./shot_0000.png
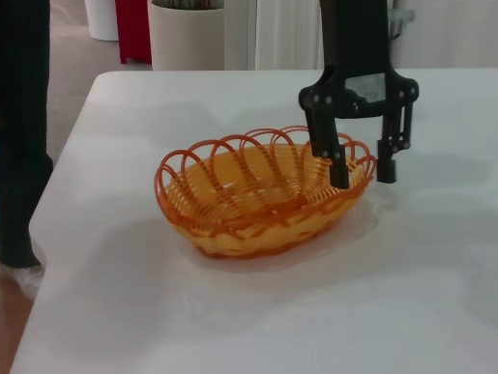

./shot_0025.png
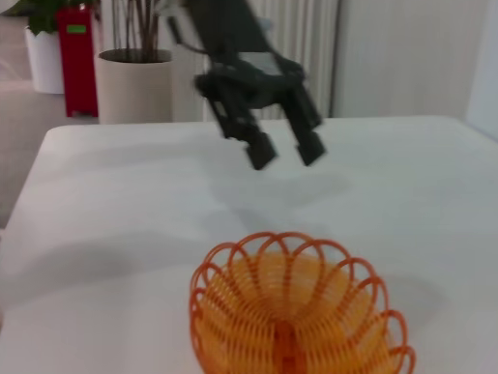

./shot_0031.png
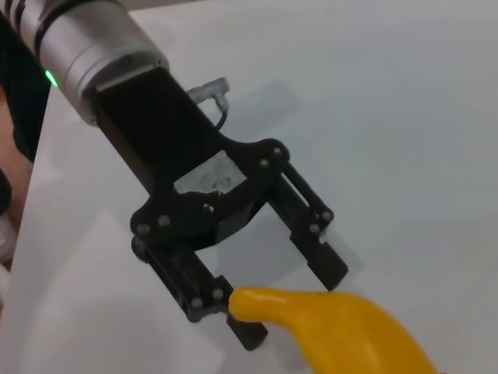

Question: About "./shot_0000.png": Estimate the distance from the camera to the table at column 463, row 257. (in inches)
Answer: 16.1

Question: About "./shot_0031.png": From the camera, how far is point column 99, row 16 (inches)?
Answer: 12.6

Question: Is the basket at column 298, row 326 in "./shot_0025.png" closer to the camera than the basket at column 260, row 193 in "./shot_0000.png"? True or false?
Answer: true

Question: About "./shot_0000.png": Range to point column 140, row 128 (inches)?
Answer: 24.1

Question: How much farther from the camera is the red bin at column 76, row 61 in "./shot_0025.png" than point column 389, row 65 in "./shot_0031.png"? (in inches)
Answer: 92.1

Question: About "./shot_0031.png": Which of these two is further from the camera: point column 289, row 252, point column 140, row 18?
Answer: point column 140, row 18

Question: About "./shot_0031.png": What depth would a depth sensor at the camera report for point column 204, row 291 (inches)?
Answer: 10.6

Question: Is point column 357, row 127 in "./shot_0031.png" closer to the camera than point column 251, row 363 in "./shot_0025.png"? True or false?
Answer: false

